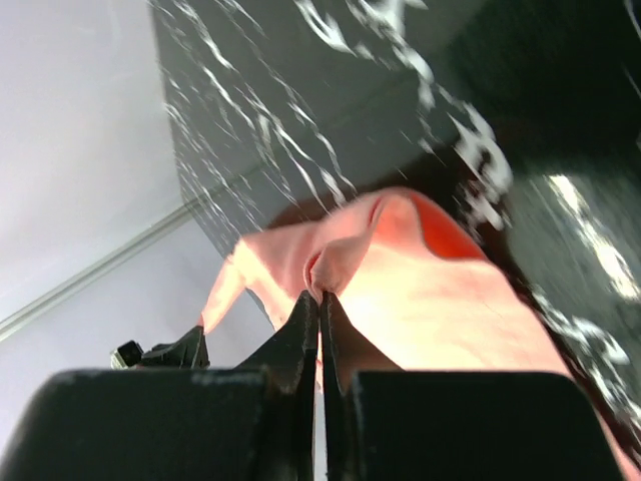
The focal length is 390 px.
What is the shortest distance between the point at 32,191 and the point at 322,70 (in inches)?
15.65

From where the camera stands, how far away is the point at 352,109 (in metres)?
0.159

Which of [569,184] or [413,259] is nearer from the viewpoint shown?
[569,184]

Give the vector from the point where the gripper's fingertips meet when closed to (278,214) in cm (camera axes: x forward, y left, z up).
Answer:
(18.5, 3.7, 4.5)

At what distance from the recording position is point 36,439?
1.19 inches

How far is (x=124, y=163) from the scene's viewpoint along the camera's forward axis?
0.503m

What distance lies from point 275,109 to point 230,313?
31.28 inches

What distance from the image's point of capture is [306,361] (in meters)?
0.080

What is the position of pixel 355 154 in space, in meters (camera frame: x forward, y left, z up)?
(0.178, -0.014, 0.041)

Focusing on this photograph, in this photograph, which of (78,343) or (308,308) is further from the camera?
(78,343)

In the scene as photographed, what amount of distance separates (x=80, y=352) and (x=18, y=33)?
2.591 ft

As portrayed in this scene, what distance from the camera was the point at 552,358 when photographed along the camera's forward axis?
150mm

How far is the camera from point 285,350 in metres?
0.087

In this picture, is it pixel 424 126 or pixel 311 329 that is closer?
pixel 311 329

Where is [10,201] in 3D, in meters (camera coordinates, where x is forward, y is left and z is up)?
(0.398, 0.322, 0.044)

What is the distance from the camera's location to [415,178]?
153 mm

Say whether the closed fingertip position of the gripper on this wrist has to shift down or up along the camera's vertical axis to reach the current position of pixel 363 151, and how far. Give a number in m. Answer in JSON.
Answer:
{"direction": "up", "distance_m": 0.060}

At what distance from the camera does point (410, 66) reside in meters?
0.121

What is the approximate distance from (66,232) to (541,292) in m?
0.642

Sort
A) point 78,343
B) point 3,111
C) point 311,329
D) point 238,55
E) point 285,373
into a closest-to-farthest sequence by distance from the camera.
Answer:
point 285,373
point 311,329
point 238,55
point 3,111
point 78,343

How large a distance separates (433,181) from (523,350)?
81 millimetres

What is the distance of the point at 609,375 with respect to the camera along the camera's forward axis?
0.431 ft

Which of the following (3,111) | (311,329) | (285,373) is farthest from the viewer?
(3,111)

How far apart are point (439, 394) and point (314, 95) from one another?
0.164 meters

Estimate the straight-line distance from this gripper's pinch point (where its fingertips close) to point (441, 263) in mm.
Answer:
55

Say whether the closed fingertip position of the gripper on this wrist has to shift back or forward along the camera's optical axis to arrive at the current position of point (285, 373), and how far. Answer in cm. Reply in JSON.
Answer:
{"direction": "back", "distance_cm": 7.7}

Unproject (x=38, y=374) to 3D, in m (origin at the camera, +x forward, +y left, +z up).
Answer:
(0.818, 0.603, -0.273)
